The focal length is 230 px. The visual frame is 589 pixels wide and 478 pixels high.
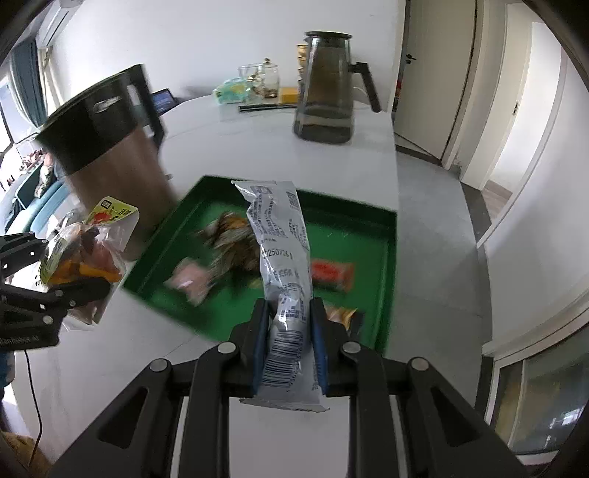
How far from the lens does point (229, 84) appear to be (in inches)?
23.69

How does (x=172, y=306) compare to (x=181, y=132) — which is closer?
(x=172, y=306)

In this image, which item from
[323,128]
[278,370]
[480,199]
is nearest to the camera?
[278,370]

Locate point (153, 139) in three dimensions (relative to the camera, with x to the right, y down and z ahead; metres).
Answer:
(-0.223, -0.176, 0.294)

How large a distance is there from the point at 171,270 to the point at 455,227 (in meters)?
1.739

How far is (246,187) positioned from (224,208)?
0.188 m

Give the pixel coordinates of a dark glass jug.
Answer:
(327,92)

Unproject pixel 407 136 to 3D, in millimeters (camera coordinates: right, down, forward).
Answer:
(1291, -1195, 2002)

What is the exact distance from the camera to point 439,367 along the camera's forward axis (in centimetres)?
79.7

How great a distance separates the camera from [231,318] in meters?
0.229

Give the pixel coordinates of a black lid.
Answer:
[89, 125]

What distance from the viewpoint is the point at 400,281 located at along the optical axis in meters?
1.098

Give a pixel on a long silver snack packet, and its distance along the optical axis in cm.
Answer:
(282, 250), 12.3 cm

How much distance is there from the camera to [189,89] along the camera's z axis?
0.884 metres

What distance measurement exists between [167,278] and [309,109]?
15.89 inches

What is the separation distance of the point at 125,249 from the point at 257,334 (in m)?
0.284

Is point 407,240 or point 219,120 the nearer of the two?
point 219,120

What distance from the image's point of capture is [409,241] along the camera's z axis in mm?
1253

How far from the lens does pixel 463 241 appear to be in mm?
1241

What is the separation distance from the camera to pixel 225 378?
6.3cm
